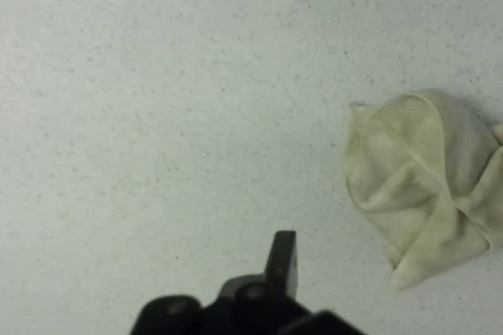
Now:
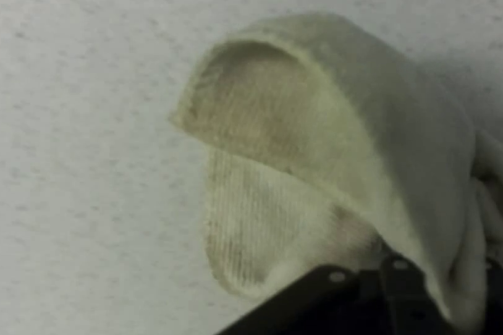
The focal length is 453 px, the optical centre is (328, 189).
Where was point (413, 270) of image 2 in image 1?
on the gripper
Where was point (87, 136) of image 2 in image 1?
[251, 137]
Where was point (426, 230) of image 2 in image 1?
moved
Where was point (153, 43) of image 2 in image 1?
[290, 98]
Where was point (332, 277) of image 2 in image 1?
on the gripper
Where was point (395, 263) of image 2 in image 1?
on the gripper
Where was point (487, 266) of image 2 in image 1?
on the gripper
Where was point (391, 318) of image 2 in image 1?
on the gripper
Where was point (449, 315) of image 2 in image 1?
on the gripper
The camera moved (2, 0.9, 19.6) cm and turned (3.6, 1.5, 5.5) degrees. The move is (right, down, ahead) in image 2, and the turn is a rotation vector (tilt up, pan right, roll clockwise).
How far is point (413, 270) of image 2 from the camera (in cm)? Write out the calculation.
Match in image 1: it moves with the camera, so can't triangulate
Estimated depth: about 12.4 cm
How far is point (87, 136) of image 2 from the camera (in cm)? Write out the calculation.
Match in image 1: (251, 137)
Lens distortion: small
With the camera's turn undone = (251, 137) rotated by (-3.6, -1.5, -5.5) degrees = (236, 174)
Disparity in x = 236 - 87 = 149 px
Pixels from centre = 236 - 328 = -92 px
Depth = (focal length * move right - pixels from centre * move ahead) / disparity = (453 * 2 - (-92) * 19.6) / 149 = (906 - (-1803.2)) / 149 = 2709.2 / 149 = 18.2 cm
